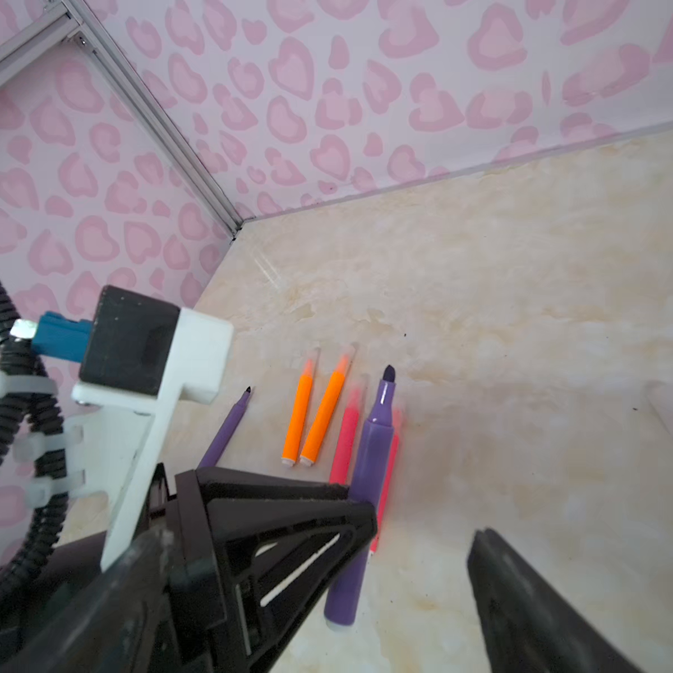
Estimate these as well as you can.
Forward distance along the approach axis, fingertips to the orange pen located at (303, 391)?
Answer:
0.293m
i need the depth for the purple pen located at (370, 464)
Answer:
0.178m
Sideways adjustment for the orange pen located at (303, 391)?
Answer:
0.007m to the left
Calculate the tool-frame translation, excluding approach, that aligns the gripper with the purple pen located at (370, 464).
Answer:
0.029m to the right, 0.043m down
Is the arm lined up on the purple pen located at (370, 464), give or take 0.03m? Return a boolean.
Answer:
False
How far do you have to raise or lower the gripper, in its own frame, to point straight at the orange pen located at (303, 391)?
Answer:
0.154m down
